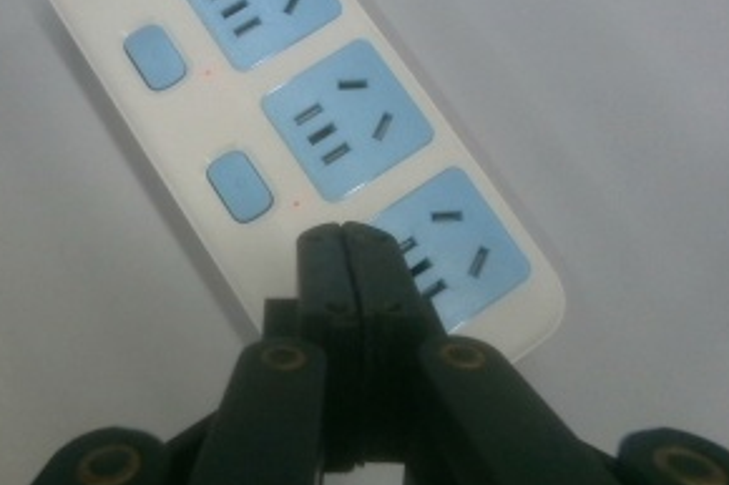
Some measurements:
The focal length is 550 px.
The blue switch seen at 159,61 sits six inches from the camera.
